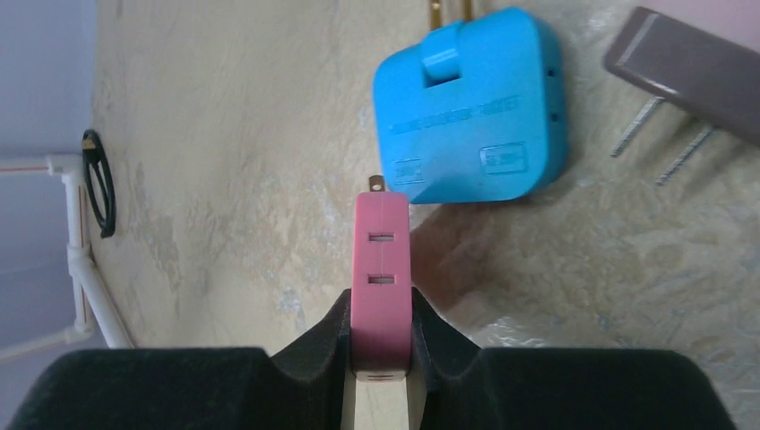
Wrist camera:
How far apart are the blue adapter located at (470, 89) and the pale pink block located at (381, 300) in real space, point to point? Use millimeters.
69 millimeters

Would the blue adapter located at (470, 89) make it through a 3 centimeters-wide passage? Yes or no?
no

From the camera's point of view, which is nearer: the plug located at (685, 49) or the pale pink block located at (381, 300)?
the plug

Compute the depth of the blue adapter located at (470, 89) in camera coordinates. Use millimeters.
119 millimeters

